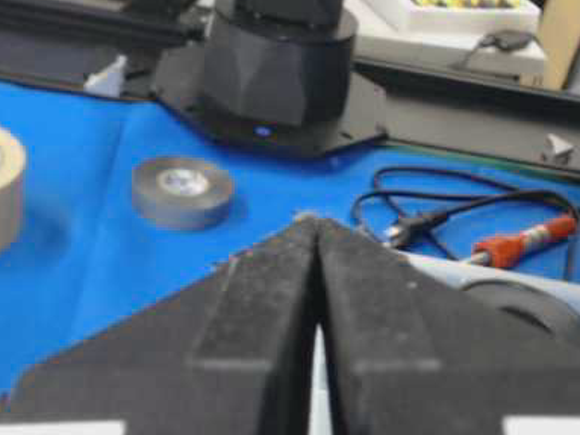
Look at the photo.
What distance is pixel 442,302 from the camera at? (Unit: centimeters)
approx. 11cm
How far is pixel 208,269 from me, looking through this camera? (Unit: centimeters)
approx. 62cm
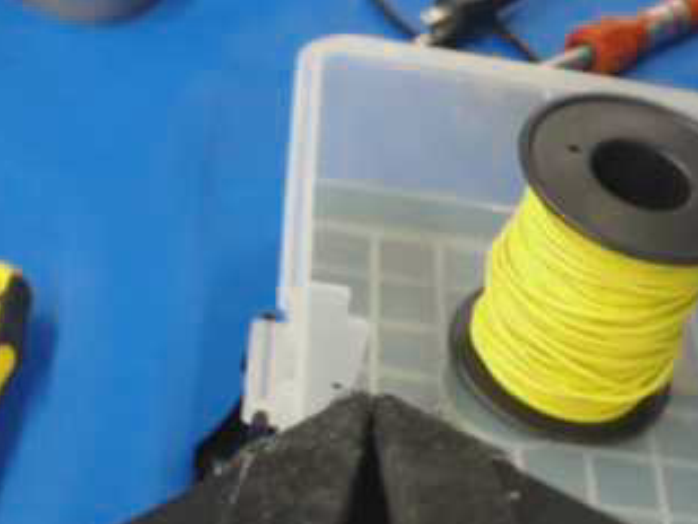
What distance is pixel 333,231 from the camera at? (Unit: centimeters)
approx. 53cm
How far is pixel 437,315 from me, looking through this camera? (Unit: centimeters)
approx. 50cm
